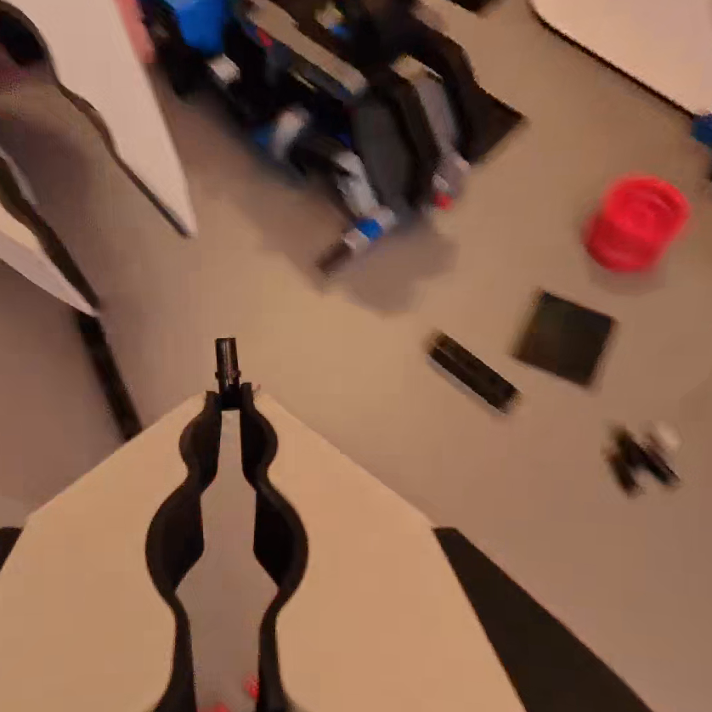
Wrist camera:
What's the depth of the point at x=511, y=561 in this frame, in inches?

9.7in

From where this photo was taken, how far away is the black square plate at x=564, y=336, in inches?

11.4in

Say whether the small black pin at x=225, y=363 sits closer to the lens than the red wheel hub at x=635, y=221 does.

yes

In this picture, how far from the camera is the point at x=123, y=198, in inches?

11.8in

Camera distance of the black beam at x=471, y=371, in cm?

27.5cm

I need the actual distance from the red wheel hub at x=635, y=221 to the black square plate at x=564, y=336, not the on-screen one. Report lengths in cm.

5.6cm

